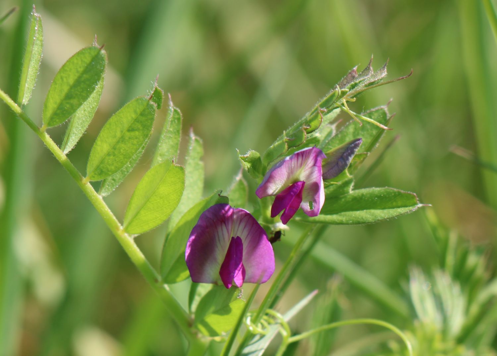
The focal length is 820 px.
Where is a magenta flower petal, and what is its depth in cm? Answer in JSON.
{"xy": [228, 248], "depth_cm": 13.4}
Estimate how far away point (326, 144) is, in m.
0.151
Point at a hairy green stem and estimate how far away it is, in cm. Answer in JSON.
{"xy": [277, 285], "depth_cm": 14.1}
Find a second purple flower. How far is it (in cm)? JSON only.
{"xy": [295, 184], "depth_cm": 13.1}
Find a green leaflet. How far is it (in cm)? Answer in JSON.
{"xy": [364, 206], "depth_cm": 14.2}
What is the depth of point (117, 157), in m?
0.145
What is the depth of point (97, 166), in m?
0.145
